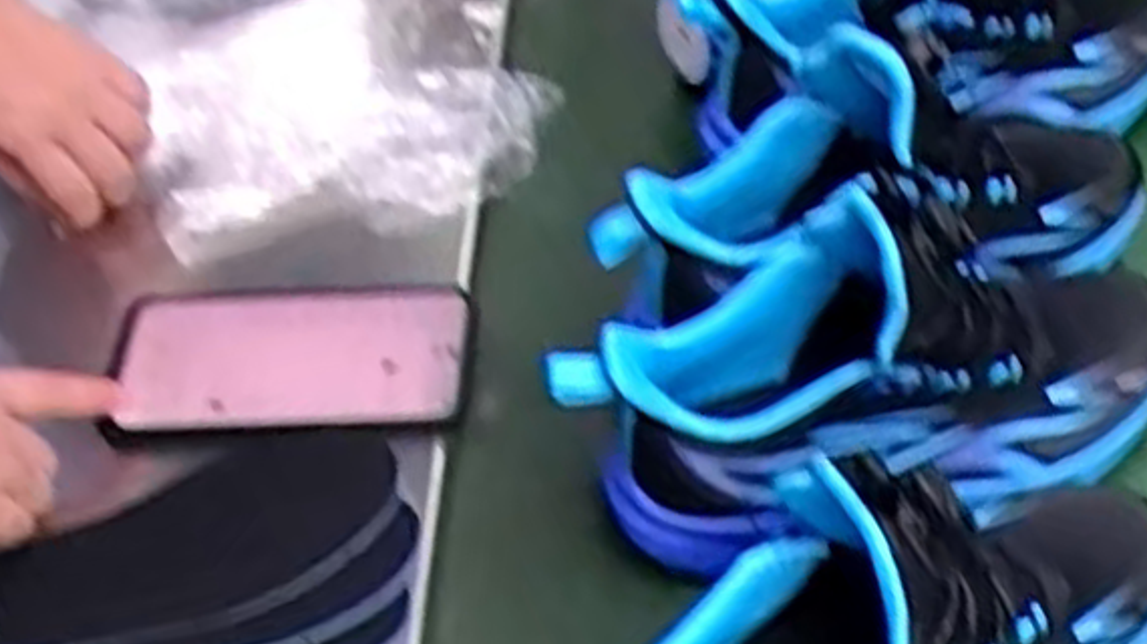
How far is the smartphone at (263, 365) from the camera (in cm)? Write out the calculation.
Opposite edges: (110, 368), (470, 351)
Real size parallel to the image plane ≈ 16.6 cm
Size in pixels = √((470 - 110)² + (368 - 351)²) = 360 px
Focal length ≈ 1400 px
Depth = focal length × real size / size in pixels = 1400 × 16.6 / 360 = 64.6 cm
